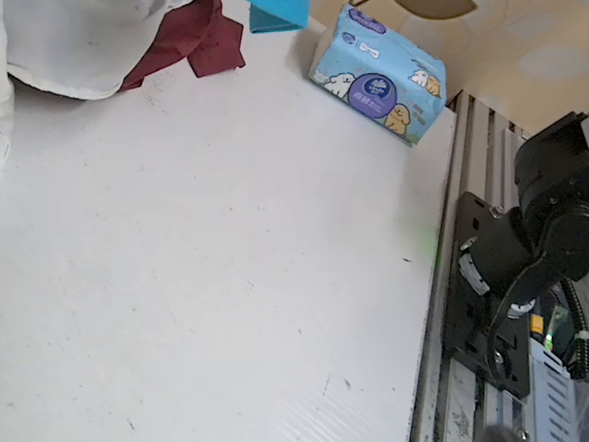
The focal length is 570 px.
How far apart are the white garment at [68, 7] and the spot at [584, 416] in real space, point to point?
Answer: approximately 0.494 m
depth from camera for the spot at [504, 207]
Answer: approximately 0.645 m
How much distance separates the camera from the spot at [365, 143]?
Answer: approximately 0.592 m
is the camera less than 0.75 m away from the spot at [317, 189]
Answer: yes
Say the depth of the white garment at [68, 7].
Answer: approximately 0.381 m
Quick one: depth of the spot at [196, 199]?
Answer: approximately 0.436 m
